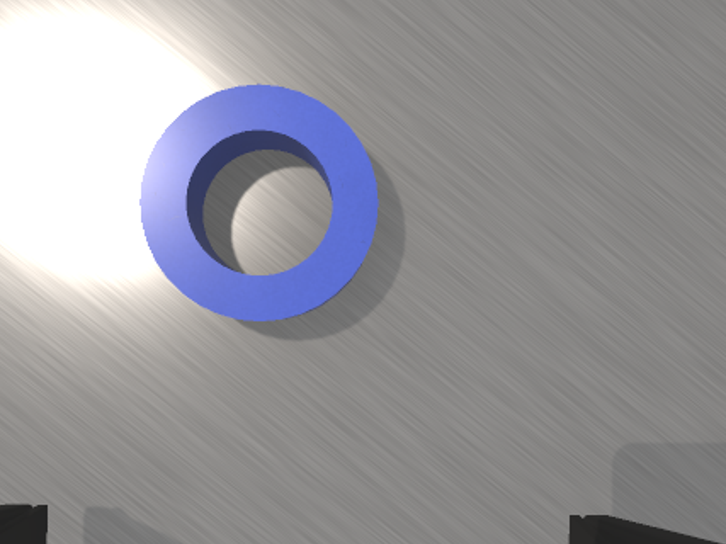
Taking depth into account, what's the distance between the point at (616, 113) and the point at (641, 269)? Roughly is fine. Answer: My estimate is 40 mm.
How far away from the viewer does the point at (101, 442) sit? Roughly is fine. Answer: 171 mm, roughly.
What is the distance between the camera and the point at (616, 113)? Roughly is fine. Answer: It's 180 mm away.
